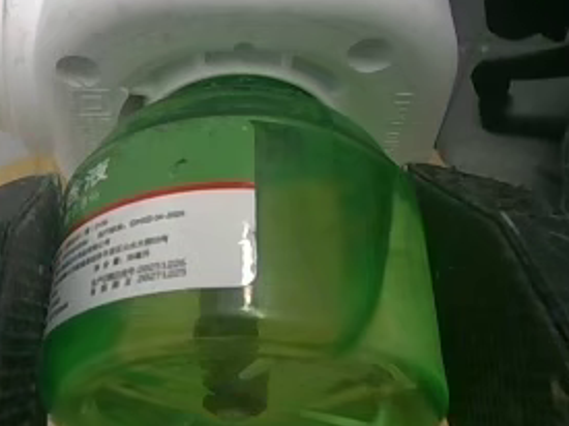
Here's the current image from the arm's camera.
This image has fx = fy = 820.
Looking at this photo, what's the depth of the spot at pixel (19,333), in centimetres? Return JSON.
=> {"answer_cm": 7.1}
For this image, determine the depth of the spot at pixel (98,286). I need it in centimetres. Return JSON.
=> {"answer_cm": 7.3}
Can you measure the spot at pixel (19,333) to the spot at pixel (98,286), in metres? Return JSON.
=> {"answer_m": 0.008}
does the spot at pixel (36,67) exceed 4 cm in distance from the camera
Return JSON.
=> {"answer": true}
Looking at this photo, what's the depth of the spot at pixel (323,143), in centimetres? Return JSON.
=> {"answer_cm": 7.9}
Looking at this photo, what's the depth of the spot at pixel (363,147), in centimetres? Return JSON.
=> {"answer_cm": 8.3}
